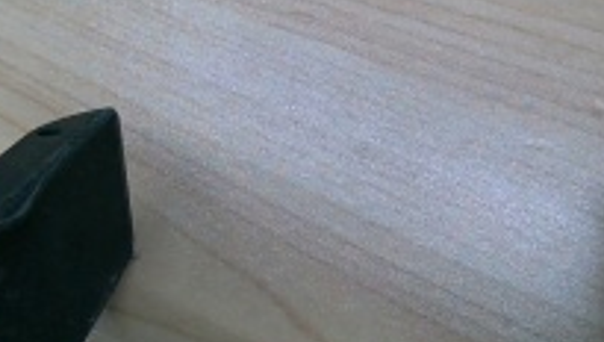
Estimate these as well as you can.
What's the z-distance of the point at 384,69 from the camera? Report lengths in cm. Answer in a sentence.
The distance between the lens and the point at 384,69 is 11.2 cm.

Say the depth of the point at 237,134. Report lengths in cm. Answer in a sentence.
Looking through the camera, the point at 237,134 is about 10.9 cm away.

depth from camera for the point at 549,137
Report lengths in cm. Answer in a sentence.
Relative to the camera, the point at 549,137 sits at a depth of 10.5 cm.

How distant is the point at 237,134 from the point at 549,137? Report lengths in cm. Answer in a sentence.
The actual distance between the point at 549,137 and the point at 237,134 is close to 5.3 cm.

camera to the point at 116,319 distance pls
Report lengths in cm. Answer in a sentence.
The range from the camera to the point at 116,319 is 9.9 cm.

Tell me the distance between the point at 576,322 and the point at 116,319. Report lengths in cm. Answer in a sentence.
In the real scene, the point at 576,322 and the point at 116,319 are separated by 6.8 cm, point to point.

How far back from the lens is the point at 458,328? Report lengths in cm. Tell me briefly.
The depth of the point at 458,328 is 9.5 cm.

